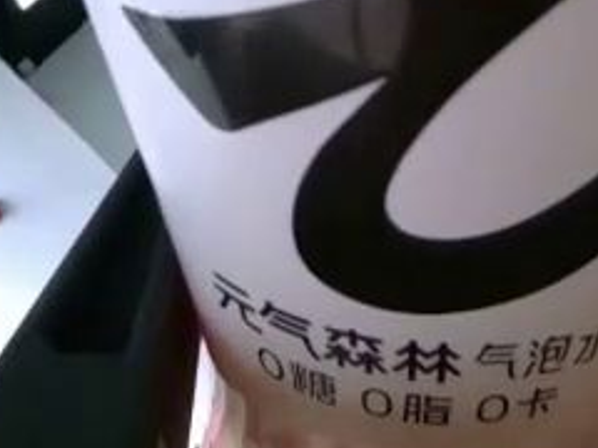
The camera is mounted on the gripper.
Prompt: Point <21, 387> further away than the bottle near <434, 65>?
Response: yes

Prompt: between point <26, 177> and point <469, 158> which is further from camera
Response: point <26, 177>

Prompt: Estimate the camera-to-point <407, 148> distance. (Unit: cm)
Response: 6.1 cm

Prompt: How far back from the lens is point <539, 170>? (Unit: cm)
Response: 6.1 cm

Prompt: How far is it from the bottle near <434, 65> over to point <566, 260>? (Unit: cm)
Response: 2.2 cm

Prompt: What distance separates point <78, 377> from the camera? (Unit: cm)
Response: 7.9 cm

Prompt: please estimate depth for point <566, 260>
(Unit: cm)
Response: 6.8 cm

